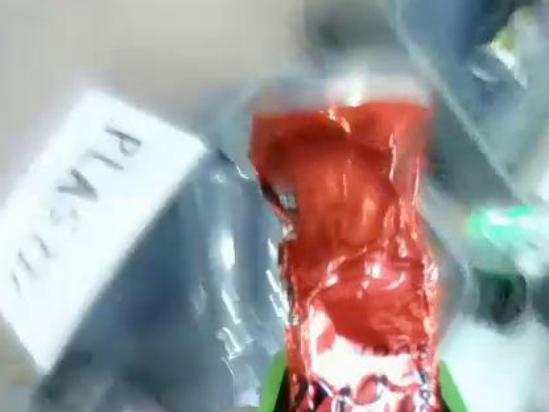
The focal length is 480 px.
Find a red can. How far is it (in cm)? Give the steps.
Location: (358, 325)
Opposite edges: (289, 322), (436, 314)
Span in the image = √((436 - 289)² + (322 - 314)²) = 147 px
Actual span ≈ 3.9 cm
Distance from the camera = focal length × actual span / span in the image = 480 × 3.9 / 147 = 12.7 cm
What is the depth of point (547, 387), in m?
0.805
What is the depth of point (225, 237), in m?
0.320
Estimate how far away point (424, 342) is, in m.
0.123
